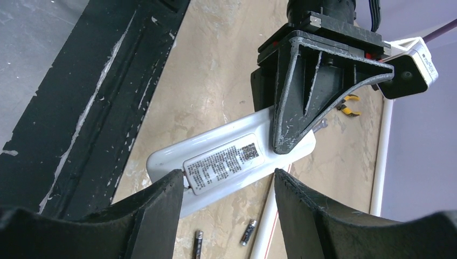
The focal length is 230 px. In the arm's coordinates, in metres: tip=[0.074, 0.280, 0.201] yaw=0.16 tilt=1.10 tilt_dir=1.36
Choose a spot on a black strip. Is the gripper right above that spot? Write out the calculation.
Black strip: at (44, 129)
Where the gripper would land: (220, 174)
Gap right in the image ~ -0.105 m
Gap up in the image ~ 0.044 m
Image right, in the arm's axes = (cos(yaw), sin(yaw)) = (cos(0.16), sin(0.16)) = (0.987, 0.159)
Image up, in the arm's axes = (-sin(yaw), cos(yaw)) = (-0.159, 0.987)
Move = gap right * image right + gap up * image up = -0.105 * (0.987, 0.159) + 0.044 * (-0.159, 0.987) = (-0.111, 0.027) m
New position = tip + move = (0.074, 0.280) + (-0.111, 0.027) = (-0.037, 0.307) m
Length of the move = sqrt((-0.111)**2 + 0.027**2) = 0.114 m
Lined up (within 0.02 m)? 0.114 >= 0.02, so no
